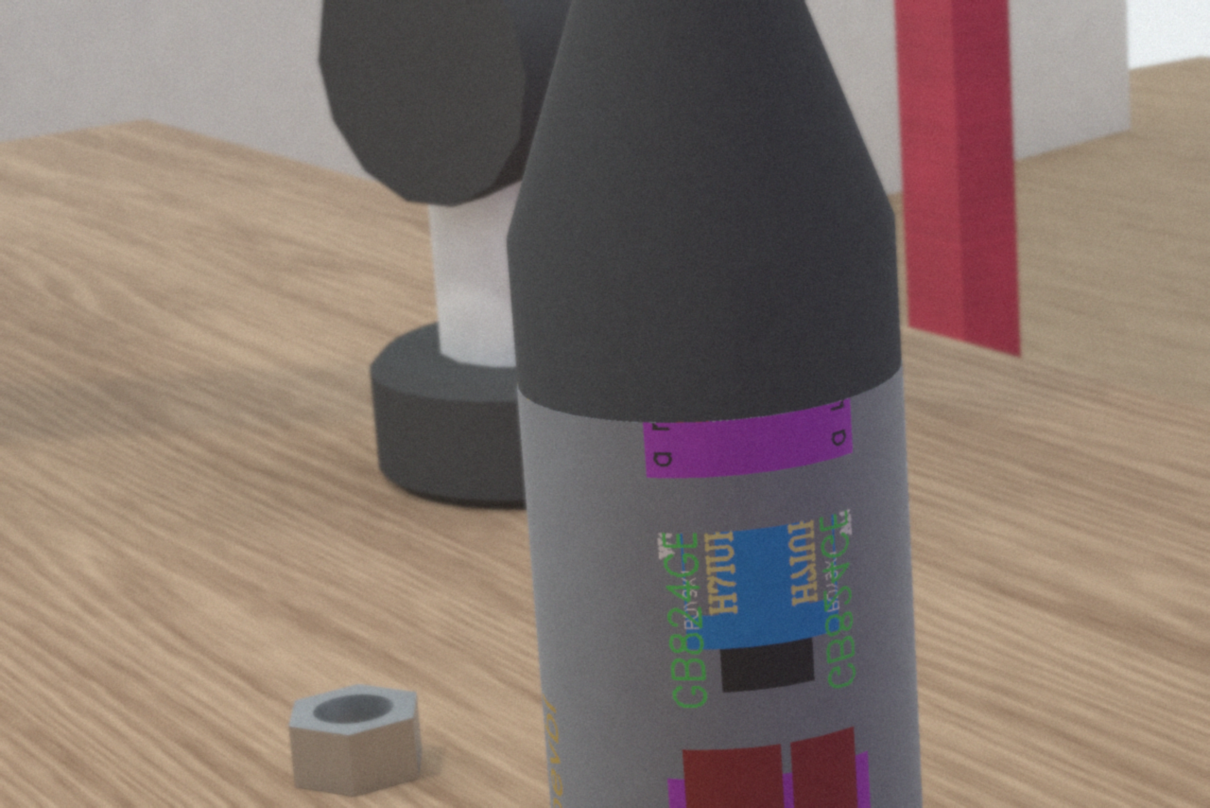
**How far does the nut @ (355, 740) lie from the point of view of this shot? Tell me briefly.**
0.608 m.

**Is the camera more than 1 m away from the spot at pixel (411, 165)? (Y/N)**
N

**What's the range from the camera to the spot at pixel (93, 678)? Tell me briefly.**
0.691 m.

**Camera distance of the spot at pixel (902, 661)? Tell me briefly.**
0.466 m.

**Next: the spot at pixel (802, 2) or the spot at pixel (939, 608), which is closer to the camera? Tell me briefly.**
The spot at pixel (802, 2) is closer.

**Has the spot at pixel (1133, 653) got more than 1 m of space between it and the camera? (Y/N)**
N

**quick q: the spot at pixel (424, 208) under 0.6 m from the cam? (Y/N)**
N

